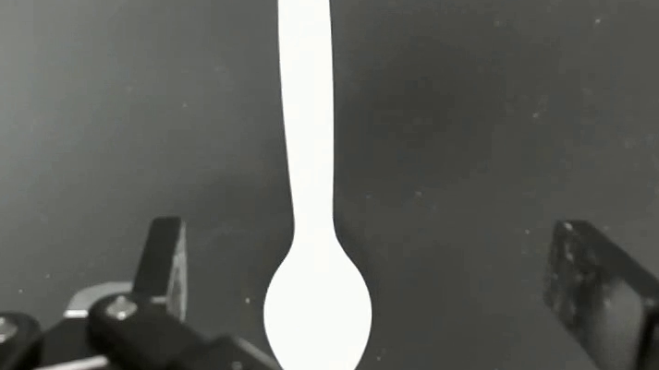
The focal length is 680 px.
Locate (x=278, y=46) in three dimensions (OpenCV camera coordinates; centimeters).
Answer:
(-1.4, -3.7, 18.0)

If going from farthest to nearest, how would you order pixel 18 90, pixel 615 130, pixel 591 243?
pixel 615 130 → pixel 18 90 → pixel 591 243

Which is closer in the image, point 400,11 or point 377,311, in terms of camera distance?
point 400,11

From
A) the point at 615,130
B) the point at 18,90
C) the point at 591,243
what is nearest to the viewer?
the point at 591,243

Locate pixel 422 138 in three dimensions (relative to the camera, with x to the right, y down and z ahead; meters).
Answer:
(0.025, -0.013, 0.194)

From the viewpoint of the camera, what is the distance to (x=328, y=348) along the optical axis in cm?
21.6

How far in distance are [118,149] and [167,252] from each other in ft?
0.206

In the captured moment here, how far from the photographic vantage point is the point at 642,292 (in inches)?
5.33

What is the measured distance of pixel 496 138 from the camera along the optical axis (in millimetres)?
196

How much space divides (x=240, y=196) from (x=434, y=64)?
6.5 cm

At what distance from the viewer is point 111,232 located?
0.195 metres

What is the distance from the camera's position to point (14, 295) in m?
0.200

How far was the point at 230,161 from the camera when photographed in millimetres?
191

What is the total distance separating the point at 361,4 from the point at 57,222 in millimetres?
107

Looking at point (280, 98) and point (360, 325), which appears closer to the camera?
point (280, 98)

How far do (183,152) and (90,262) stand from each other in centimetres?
4.6

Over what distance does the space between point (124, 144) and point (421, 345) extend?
11.1 centimetres

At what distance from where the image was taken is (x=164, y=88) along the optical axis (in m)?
0.181

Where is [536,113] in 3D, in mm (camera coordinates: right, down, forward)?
(56, -20, 194)

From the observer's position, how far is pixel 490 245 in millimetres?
208

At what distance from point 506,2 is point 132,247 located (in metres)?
0.125

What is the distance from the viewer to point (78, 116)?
0.182 meters
